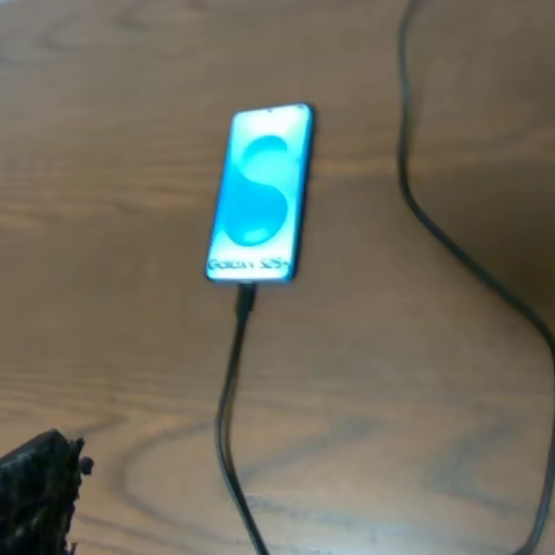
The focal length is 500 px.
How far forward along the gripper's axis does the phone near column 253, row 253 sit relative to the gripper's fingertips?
About 11.1 inches.
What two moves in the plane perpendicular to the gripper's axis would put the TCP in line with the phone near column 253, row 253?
1.6 inches to the left, 2.8 inches down.
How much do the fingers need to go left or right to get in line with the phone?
1.6 inches to the left.
